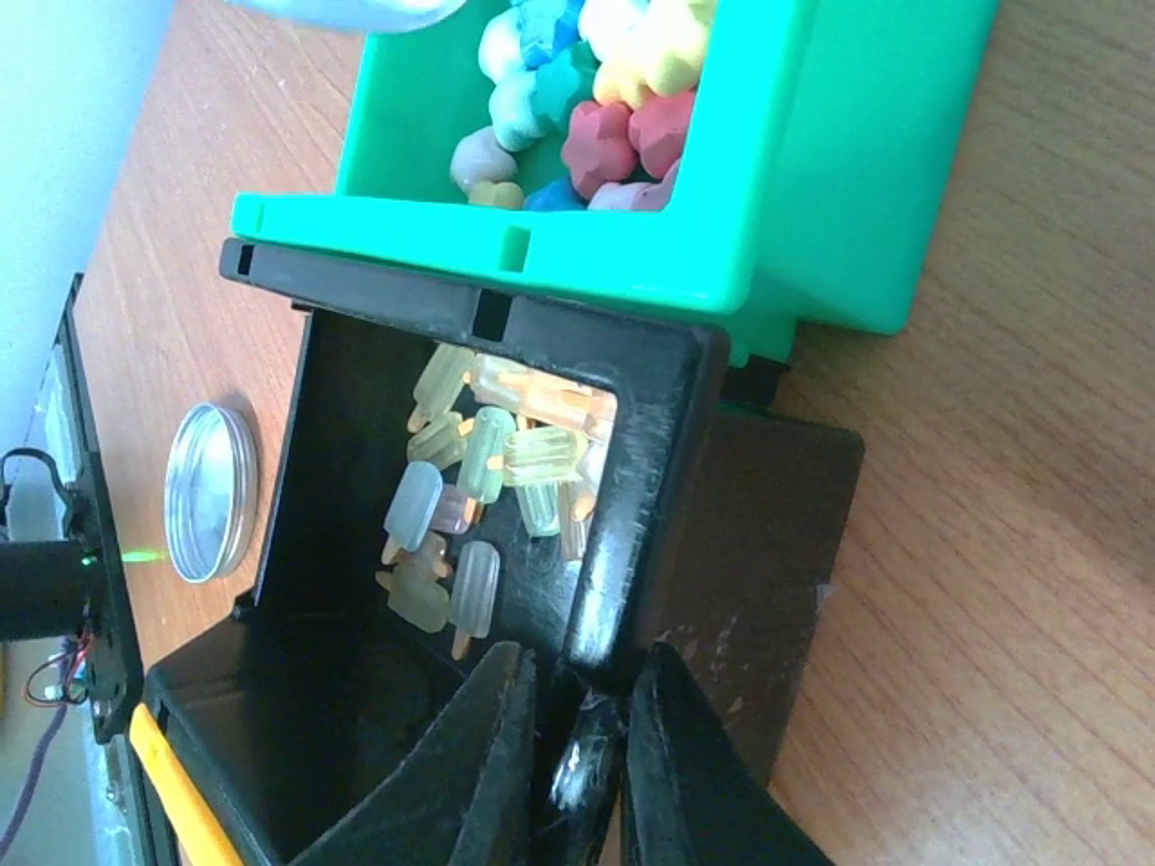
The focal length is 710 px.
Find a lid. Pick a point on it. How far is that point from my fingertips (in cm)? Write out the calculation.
Where the fingertips would meet: at (586, 682), depth ≈ 9.5 cm
Lid: at (210, 482), depth ≈ 35.2 cm
Forward = object depth - fingertip depth = 35.2 - 9.5 = 25.7 cm
Right of the fingertips ≈ -18.6 cm
Down from the fingertips ≈ -0.8 cm
Straight-line distance = √(forward² + right² + down²) = √(25.7² + (-18.6)² + (-0.8)²) = 31.7 cm
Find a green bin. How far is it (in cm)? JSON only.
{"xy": [832, 100], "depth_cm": 9.9}
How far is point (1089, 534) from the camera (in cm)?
11.4
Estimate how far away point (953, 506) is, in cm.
12.8
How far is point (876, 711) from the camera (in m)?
0.13
